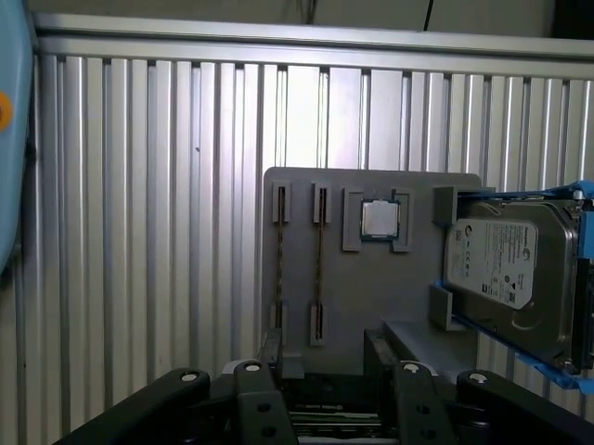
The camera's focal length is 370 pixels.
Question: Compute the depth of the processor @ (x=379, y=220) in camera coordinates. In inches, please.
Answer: 13.0

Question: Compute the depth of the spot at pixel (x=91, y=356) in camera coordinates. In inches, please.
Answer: 13.5

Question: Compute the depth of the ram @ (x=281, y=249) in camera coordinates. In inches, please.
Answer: 13.4

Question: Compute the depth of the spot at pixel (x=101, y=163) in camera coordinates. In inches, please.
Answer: 13.1

